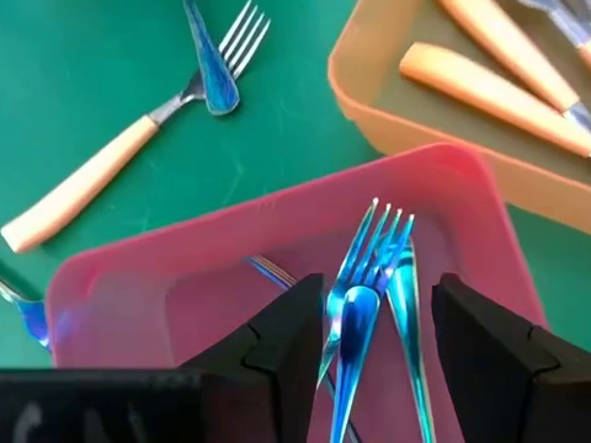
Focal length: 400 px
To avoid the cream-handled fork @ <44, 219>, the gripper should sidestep right.
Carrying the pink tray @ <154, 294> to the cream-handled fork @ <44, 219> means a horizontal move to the left in the frame.
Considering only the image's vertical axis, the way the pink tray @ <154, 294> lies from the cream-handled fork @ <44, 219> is down.
